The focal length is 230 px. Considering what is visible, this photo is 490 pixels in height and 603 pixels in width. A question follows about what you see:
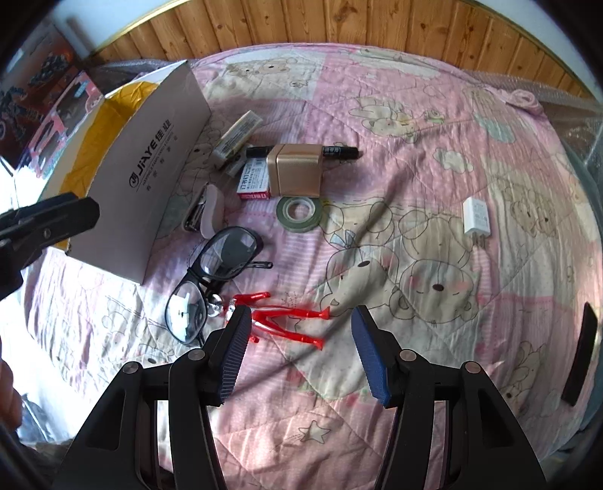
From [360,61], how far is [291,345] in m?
0.538

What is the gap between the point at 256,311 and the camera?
210 mm

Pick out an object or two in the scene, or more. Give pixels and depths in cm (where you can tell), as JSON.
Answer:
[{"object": "charger", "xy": [477, 218], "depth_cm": 20.5}, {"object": "box", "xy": [150, 158], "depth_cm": 22.7}, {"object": "glasses", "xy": [210, 279]}, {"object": "tape roll", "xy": [299, 211], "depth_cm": 25.2}]

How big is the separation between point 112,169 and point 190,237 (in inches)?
4.94

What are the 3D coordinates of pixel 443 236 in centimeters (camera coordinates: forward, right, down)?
(22.2, 16.1, -1.4)

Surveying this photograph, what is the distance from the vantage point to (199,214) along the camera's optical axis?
0.241 m

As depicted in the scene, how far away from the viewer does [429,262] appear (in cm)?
21.5

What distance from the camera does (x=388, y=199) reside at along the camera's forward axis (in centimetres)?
24.3

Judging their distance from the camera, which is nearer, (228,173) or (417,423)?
(417,423)

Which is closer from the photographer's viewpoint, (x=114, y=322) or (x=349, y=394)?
(x=349, y=394)

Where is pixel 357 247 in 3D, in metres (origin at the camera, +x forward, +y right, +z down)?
(0.230, 0.060, -0.002)

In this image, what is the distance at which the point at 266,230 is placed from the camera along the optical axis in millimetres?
247

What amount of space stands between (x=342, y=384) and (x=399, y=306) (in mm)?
92

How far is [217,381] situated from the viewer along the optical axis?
0.067 meters

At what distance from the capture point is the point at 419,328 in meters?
0.194

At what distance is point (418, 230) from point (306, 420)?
8.88 inches

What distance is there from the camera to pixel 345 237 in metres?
0.233

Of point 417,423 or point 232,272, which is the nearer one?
point 417,423
